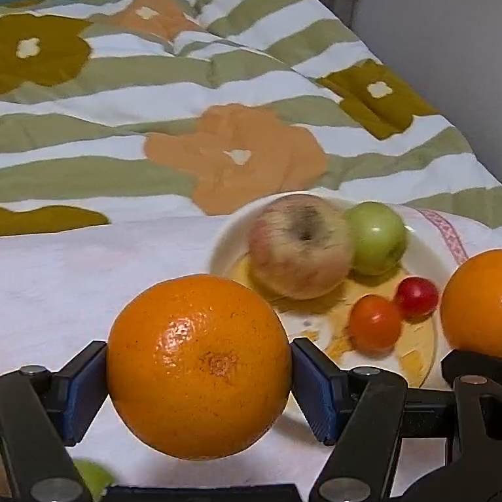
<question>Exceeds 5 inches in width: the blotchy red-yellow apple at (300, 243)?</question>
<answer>No</answer>
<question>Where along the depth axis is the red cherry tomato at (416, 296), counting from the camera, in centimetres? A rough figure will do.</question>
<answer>33 centimetres</answer>
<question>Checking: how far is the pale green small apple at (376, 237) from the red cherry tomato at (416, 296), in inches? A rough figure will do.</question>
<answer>2 inches</answer>
